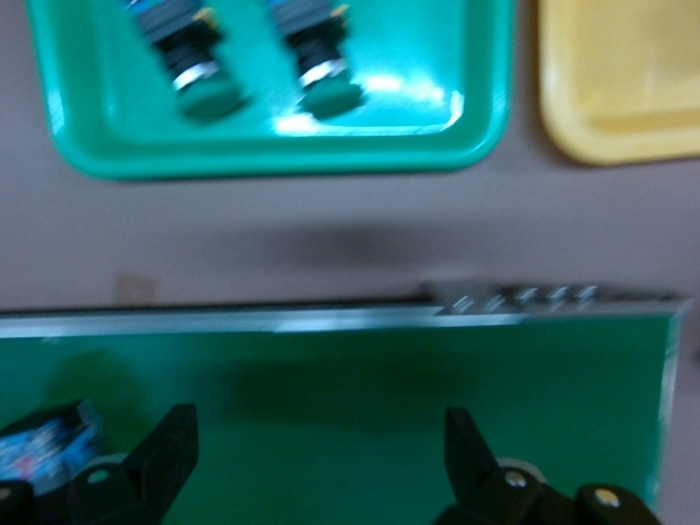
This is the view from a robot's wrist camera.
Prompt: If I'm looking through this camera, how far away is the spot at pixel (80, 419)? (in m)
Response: 0.21 meters

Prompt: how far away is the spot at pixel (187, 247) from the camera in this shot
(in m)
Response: 0.27 meters

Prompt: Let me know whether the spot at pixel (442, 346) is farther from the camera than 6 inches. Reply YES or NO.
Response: YES

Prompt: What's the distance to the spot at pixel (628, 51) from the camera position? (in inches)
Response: 9 inches

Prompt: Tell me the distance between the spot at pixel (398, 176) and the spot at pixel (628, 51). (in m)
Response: 0.14 meters

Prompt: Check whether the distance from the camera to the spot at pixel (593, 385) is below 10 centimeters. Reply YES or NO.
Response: NO

